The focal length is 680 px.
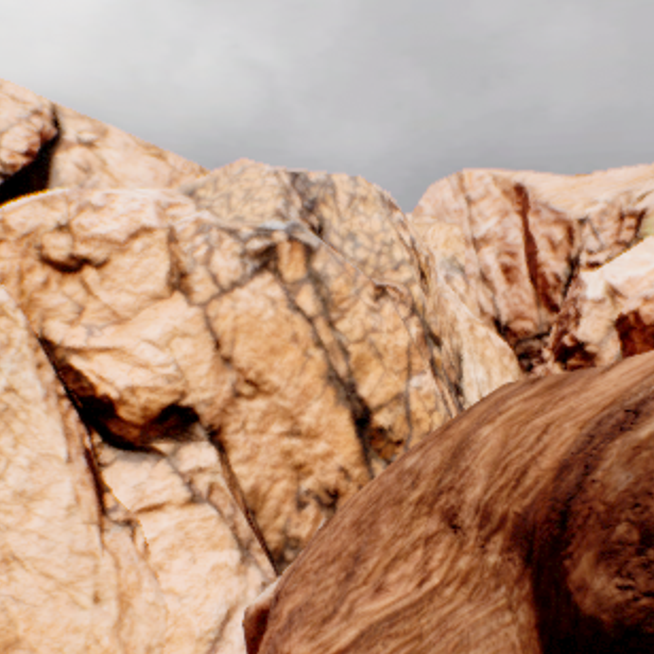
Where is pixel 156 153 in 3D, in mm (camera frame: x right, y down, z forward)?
(-7701, -7641, 34993)

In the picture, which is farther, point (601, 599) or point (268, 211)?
point (268, 211)

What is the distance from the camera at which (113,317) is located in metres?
26.5

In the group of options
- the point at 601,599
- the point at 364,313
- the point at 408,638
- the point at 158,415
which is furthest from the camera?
the point at 364,313

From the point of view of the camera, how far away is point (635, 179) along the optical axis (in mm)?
42391

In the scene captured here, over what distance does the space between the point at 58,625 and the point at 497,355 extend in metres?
30.9

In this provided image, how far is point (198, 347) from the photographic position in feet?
86.1

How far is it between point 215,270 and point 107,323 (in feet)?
14.9

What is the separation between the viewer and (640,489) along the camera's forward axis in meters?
3.15

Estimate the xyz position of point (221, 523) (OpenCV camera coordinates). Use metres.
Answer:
(-3.62, 6.82, 23.21)

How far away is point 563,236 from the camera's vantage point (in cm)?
4132

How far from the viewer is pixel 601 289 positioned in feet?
105

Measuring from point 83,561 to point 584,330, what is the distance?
2351 cm

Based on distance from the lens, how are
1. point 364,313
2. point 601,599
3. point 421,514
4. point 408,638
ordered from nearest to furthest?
point 601,599, point 408,638, point 421,514, point 364,313

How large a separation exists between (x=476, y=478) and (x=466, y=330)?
36.6 meters

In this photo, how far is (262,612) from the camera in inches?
332

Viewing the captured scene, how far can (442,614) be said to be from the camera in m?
4.62

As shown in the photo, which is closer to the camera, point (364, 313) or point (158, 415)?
point (158, 415)

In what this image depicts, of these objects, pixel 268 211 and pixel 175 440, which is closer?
pixel 175 440

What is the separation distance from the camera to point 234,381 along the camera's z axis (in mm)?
26758

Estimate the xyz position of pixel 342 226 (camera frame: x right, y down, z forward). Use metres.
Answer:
(0.89, -4.46, 33.36)

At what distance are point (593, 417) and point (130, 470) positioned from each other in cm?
2231

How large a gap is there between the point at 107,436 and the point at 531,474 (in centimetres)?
2336
